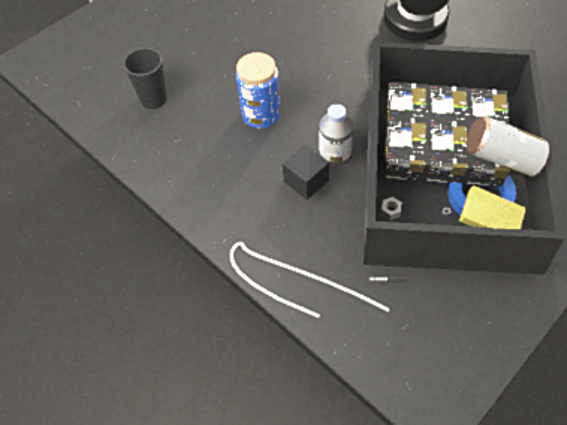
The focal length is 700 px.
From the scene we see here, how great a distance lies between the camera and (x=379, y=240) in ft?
3.57

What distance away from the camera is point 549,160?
1109 millimetres

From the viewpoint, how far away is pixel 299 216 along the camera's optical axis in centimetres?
121.8

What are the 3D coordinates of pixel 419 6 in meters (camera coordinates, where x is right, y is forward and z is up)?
(0.271, 1.359, 0.411)

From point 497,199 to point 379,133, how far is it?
26.7cm

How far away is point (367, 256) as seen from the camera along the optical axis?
1.14 meters

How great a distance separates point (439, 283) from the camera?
3.730 ft

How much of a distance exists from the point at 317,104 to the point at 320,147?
0.14 meters

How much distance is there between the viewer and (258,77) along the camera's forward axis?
1.21 meters

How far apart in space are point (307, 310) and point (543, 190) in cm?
42.9

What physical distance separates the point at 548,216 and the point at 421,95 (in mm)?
304

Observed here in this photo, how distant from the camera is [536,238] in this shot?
40.96 inches

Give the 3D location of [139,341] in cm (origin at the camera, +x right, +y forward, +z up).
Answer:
(-35.9, 183.6, -32.4)

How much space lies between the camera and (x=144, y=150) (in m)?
1.31

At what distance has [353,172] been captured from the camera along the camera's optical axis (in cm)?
126.1

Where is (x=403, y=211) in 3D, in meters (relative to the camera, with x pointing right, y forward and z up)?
(0.208, 1.209, 0.001)
